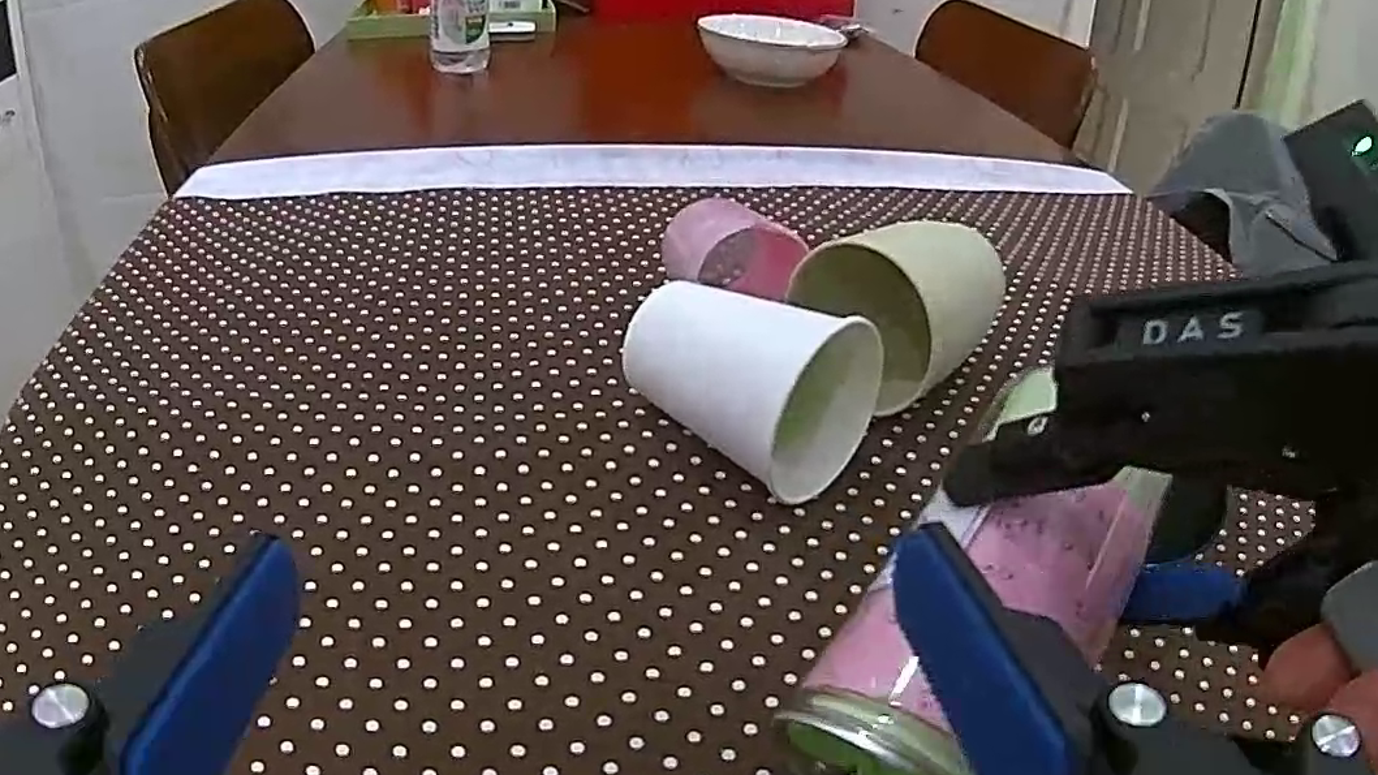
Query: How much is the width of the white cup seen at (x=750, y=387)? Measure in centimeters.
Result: Probably around 6.2 centimeters.
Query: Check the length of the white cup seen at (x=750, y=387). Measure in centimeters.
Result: 10.5 centimeters.
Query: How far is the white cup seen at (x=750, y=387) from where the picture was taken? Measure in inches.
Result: Roughly 11.0 inches from the viewpoint.
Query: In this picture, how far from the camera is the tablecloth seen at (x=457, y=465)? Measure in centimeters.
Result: It's about 31.4 centimeters away.
